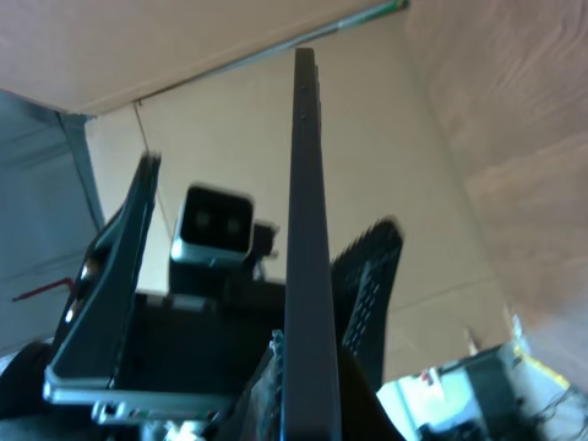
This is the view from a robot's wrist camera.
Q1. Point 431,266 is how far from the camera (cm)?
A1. Depth: 87.8 cm.

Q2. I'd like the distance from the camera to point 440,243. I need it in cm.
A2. About 88.0 cm from the camera.

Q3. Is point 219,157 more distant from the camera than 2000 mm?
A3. nope

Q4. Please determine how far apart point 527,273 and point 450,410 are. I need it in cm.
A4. Looks like 297.8 cm.

